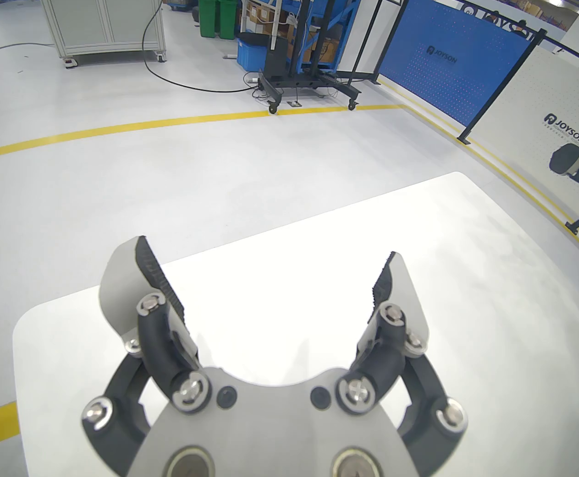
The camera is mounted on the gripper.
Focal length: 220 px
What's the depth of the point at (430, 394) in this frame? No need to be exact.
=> 0.07m
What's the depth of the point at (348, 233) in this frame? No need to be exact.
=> 0.40m
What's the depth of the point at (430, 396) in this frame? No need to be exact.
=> 0.07m
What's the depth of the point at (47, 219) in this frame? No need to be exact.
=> 0.89m
